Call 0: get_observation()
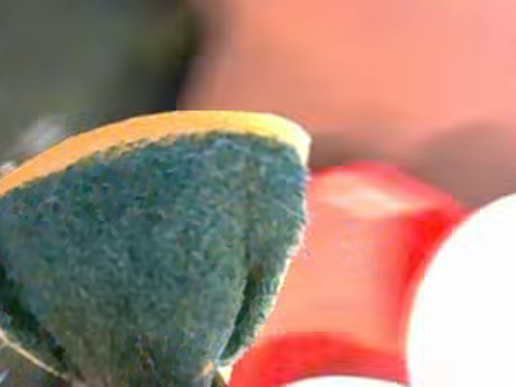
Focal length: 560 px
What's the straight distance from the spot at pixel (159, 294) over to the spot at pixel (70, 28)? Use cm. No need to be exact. ~21 centimeters
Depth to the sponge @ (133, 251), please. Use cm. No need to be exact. ~7 centimeters
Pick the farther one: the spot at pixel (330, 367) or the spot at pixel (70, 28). the spot at pixel (330, 367)
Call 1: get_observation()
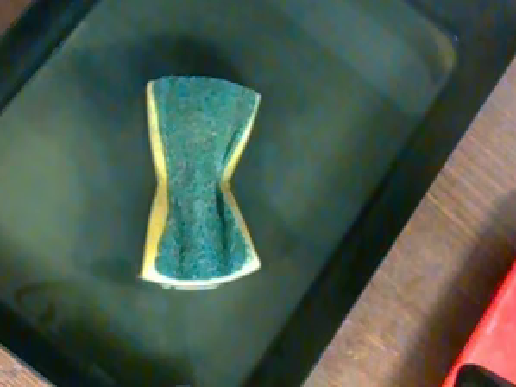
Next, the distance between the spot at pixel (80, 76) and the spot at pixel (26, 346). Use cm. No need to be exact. ~13 centimeters
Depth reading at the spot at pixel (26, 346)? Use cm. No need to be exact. ~24 centimeters
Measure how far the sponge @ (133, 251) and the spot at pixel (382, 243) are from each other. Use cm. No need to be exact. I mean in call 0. ~25 centimeters
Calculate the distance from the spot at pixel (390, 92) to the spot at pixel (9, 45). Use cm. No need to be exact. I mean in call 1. ~19 centimeters
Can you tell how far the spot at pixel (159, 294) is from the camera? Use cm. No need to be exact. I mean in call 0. ~7 centimeters
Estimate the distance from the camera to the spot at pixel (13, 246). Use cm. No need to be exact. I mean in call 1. ~25 centimeters
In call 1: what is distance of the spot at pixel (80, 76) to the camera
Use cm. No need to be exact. ~27 centimeters
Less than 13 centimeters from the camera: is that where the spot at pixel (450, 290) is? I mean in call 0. no
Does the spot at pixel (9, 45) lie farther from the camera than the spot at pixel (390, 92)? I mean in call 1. no
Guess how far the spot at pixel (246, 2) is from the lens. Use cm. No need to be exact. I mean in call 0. ~28 centimeters
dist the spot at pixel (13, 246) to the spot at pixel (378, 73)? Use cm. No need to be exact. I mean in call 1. ~21 centimeters
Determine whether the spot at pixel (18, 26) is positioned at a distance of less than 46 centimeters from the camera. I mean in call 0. yes
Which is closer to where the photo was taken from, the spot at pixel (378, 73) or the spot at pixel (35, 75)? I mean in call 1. the spot at pixel (35, 75)
